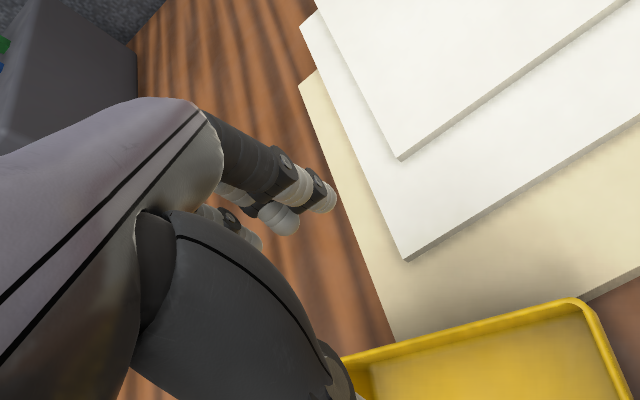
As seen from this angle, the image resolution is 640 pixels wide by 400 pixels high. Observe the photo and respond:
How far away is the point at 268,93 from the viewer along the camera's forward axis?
53.6 cm

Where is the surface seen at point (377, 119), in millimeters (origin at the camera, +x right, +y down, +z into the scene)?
(46, -64, 366)

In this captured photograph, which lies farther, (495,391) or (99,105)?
(99,105)

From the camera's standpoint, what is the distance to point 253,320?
79 mm

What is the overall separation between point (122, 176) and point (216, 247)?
20 millimetres

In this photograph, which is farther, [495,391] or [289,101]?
[289,101]

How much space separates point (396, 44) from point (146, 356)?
1.183 feet

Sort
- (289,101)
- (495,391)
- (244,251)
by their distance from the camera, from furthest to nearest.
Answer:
(289,101), (495,391), (244,251)

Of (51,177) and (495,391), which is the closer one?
(51,177)

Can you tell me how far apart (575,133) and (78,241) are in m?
0.28

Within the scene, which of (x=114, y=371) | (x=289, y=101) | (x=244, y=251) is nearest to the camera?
(x=114, y=371)

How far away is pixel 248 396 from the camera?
0.08 metres

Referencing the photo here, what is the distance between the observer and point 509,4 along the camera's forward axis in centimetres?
33.0

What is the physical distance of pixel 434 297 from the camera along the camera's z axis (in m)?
0.30

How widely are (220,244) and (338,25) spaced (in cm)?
40.8

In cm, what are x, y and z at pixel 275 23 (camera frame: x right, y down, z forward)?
(-5.7, -22.6, 58.7)

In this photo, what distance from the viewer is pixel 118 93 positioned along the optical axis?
71.9 cm

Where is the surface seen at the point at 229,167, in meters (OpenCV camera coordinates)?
(-0.027, -0.010, 0.139)

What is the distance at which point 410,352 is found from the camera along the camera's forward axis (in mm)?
283

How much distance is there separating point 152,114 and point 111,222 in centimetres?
4.0

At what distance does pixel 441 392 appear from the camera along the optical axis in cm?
27.0

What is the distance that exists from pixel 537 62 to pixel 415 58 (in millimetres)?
95

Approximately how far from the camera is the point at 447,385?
26.9 centimetres
